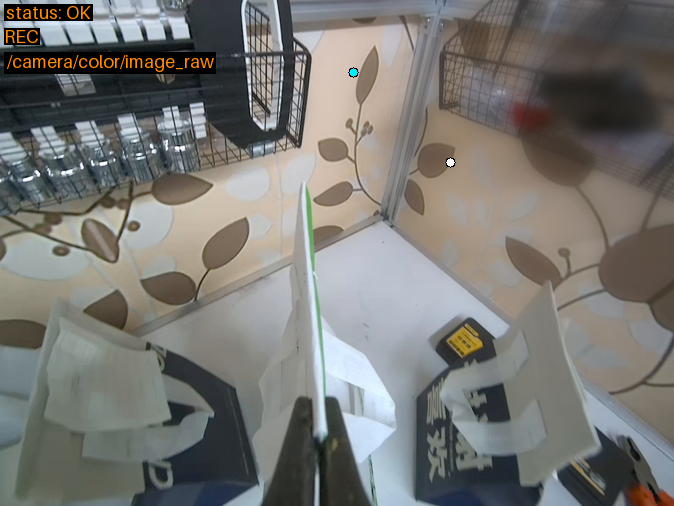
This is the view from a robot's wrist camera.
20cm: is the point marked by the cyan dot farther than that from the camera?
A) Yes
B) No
A) Yes

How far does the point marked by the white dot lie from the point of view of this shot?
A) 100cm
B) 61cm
B) 61cm

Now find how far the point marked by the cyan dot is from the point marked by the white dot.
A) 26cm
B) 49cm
A) 26cm

